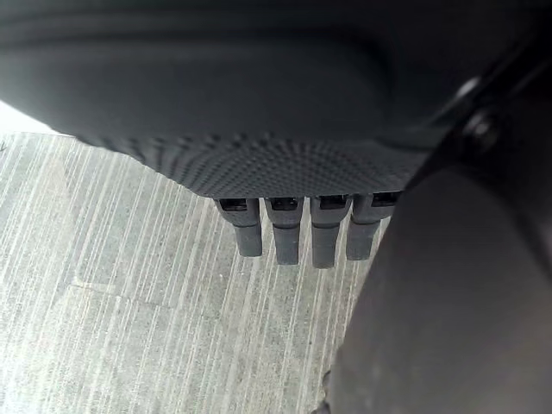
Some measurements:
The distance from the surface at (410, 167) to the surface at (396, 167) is 0.4 cm.
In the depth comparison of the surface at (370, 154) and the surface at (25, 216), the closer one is the surface at (370, 154).
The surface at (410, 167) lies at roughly 7.8 cm from the camera.
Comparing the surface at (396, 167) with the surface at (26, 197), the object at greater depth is the surface at (26, 197).
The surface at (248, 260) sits 50.3 cm from the camera.
